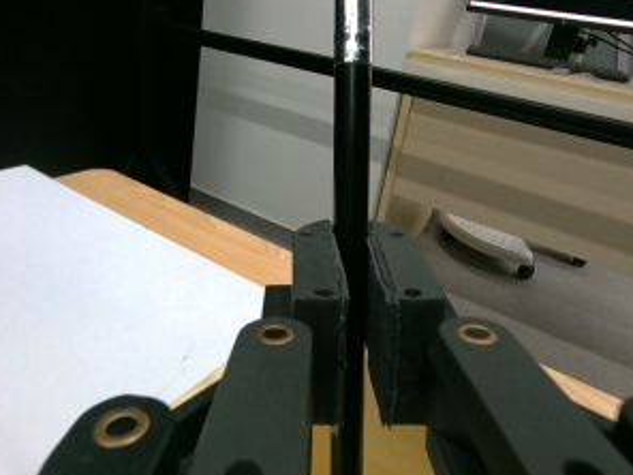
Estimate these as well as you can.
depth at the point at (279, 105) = 60 inches
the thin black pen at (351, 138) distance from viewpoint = 4 inches
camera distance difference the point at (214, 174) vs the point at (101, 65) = 24 inches
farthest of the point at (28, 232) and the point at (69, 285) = the point at (28, 232)
